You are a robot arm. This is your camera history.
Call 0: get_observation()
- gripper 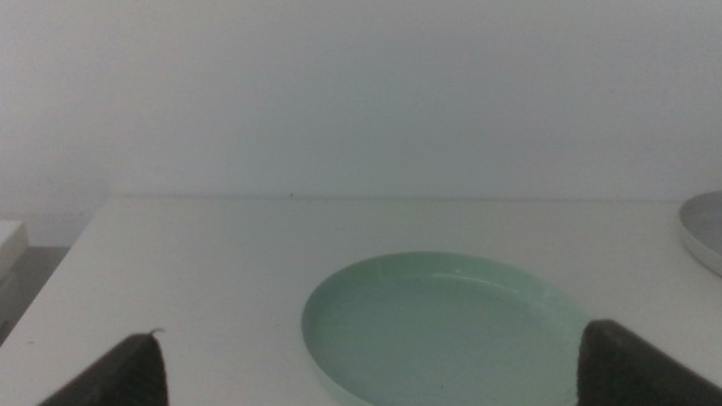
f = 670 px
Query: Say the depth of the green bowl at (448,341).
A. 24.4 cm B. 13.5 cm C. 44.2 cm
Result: C. 44.2 cm
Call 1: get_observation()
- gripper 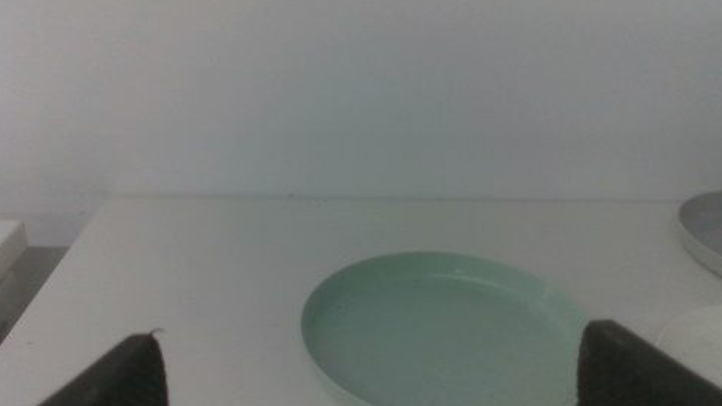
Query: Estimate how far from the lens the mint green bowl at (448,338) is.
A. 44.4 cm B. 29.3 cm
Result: A. 44.4 cm
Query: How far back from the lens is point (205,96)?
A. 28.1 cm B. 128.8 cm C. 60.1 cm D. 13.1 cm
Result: C. 60.1 cm
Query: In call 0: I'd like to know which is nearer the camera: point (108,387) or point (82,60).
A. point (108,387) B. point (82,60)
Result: A. point (108,387)
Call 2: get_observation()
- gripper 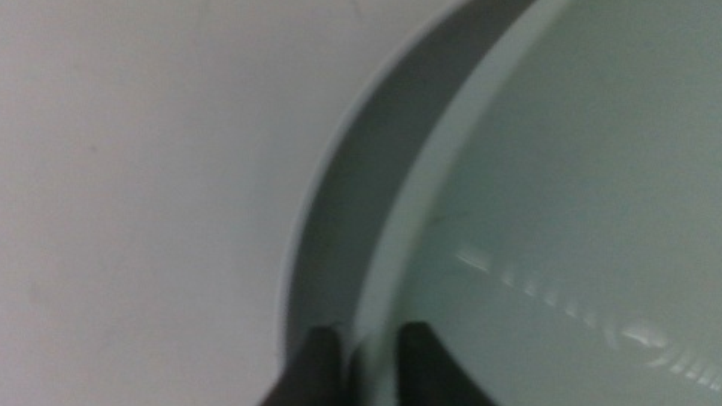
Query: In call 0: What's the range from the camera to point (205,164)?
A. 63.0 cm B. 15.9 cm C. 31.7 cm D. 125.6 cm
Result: A. 63.0 cm
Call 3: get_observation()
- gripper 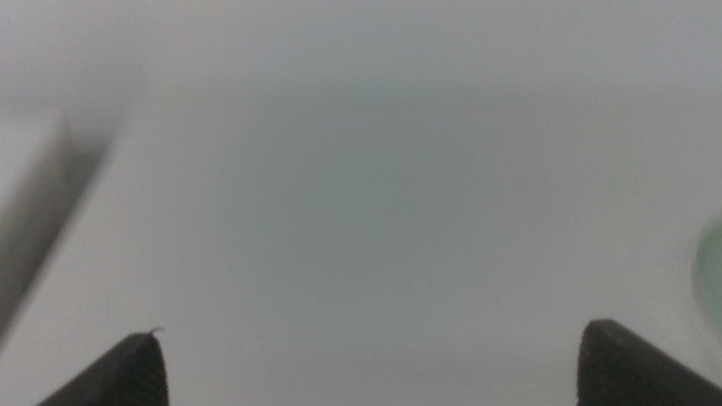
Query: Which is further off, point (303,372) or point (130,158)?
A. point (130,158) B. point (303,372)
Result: A. point (130,158)
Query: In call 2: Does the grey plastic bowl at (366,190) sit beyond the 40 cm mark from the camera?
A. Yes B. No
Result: B. No
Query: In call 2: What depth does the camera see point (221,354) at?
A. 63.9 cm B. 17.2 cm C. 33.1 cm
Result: B. 17.2 cm
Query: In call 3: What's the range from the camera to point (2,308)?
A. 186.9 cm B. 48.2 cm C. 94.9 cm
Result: B. 48.2 cm
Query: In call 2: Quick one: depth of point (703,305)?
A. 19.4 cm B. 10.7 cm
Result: A. 19.4 cm
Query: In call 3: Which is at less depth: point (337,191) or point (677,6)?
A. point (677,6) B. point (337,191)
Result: B. point (337,191)
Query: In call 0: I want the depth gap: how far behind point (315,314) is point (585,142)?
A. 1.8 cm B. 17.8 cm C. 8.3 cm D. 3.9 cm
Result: B. 17.8 cm
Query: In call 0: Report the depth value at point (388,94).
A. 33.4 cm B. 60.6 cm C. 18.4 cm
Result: B. 60.6 cm
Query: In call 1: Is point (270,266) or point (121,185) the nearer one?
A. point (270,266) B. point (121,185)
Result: A. point (270,266)
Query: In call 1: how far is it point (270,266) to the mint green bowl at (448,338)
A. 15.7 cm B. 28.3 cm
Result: A. 15.7 cm
